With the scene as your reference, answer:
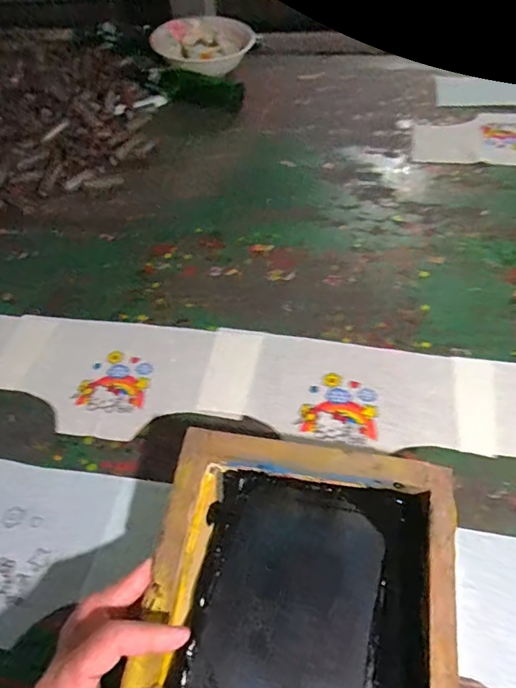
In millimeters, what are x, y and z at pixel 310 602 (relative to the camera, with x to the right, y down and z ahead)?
(43, 209, 409)

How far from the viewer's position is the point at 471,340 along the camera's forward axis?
22.44 inches

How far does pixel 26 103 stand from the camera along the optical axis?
828mm

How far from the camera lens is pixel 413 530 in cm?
41.7

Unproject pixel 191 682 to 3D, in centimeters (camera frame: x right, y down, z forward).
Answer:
(-4.9, 25.1, 37.5)

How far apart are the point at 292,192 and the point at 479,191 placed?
0.267m

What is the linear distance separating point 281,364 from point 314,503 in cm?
16.9

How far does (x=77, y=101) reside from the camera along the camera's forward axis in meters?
0.861

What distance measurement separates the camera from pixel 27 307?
657mm

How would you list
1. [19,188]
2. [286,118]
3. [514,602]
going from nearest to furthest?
1. [514,602]
2. [19,188]
3. [286,118]

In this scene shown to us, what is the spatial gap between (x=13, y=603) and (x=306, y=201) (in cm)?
59.1

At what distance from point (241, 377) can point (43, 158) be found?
0.527m

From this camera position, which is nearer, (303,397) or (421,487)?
(421,487)

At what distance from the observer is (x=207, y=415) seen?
0.531 meters

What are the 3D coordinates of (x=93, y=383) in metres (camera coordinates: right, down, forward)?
(-0.184, 0.044, 0.563)

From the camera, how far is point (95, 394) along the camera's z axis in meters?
0.555

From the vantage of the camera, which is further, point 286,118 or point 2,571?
point 286,118

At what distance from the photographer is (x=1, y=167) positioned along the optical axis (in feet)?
2.552

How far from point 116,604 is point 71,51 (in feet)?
3.075

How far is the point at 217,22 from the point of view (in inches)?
40.76

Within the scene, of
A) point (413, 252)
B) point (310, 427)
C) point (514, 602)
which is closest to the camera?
point (514, 602)

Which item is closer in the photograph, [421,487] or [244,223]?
[421,487]

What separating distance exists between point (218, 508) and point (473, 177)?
1.985ft
